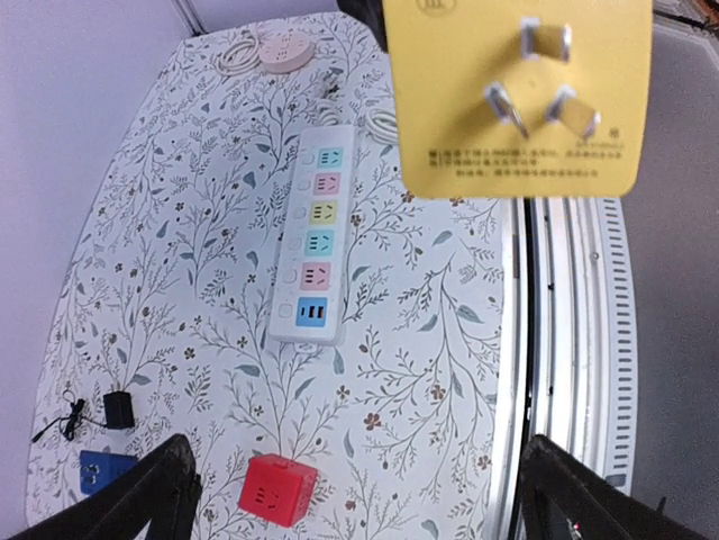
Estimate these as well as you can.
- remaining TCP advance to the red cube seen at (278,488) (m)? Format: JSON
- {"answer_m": 0.142}
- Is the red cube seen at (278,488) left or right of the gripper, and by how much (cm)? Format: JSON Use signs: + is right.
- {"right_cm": -7.7}
